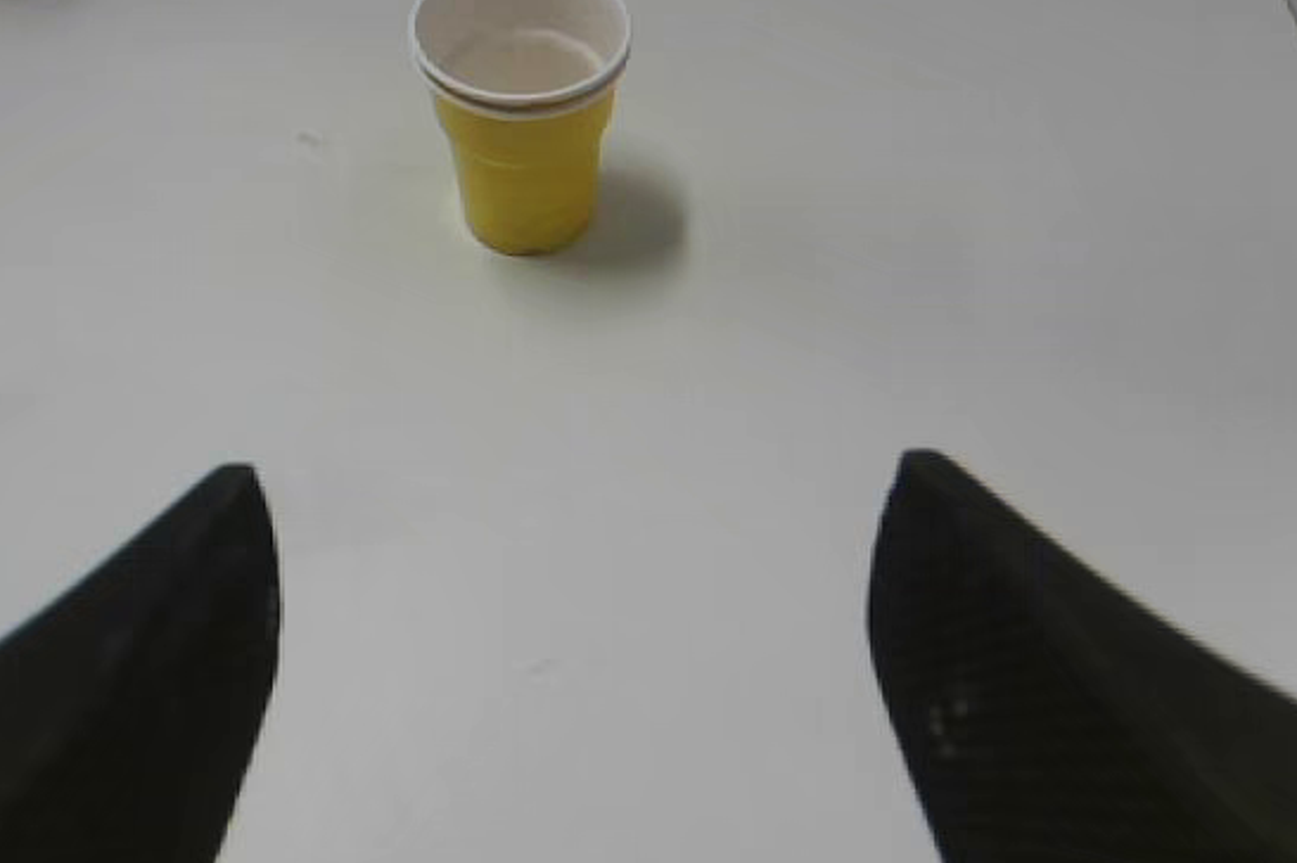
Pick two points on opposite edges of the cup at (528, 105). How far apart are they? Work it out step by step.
Physical size ≈ 5.4 cm
Opposite edges: (435, 105), (612, 105)
Apparent size = 612 - 435 = 177 px
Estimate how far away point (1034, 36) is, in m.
0.490
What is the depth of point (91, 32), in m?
0.480
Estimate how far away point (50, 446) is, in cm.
36.1
